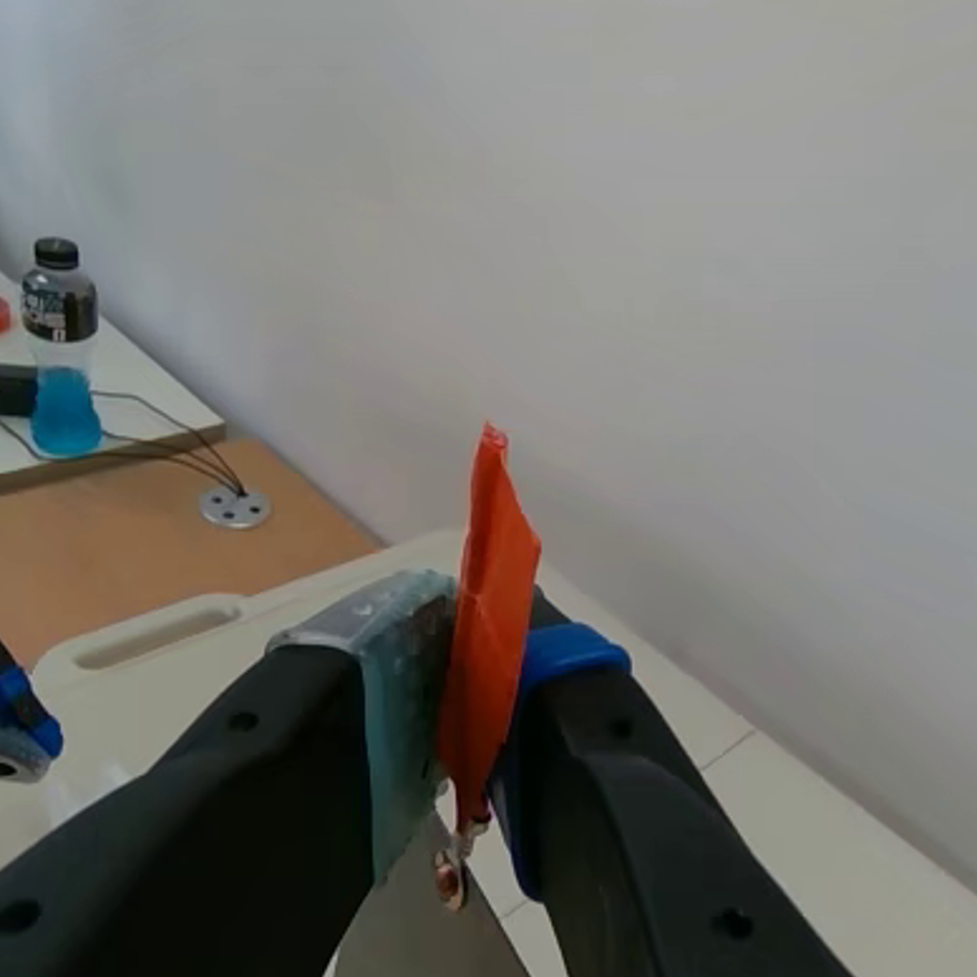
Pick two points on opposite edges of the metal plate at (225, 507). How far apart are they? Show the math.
Actual span ≈ 7.3 cm
Opposite edges: (199, 502), (266, 512)
Apparent span = √((266 - 199)² + (512 - 502)²) = 68 px
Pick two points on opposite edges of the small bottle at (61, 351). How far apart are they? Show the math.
Actual span ≈ 23.1 cm
Opposite edges: (57, 237), (65, 453)
Apparent span = √((65 - 57)² + (453 - 237)²) = 216 px
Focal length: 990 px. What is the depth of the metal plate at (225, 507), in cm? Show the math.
Depth = focal length × actual span / apparent span = 990 × 7.3 / 68 = 106.3 cm
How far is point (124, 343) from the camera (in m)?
1.29
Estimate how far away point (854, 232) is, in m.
0.65
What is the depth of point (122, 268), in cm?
128.8
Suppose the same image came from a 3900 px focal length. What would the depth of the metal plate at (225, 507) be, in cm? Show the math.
Depth = focal length × actual span / apparent span = 3900 × 7.3 / 68 = 418.7 cm
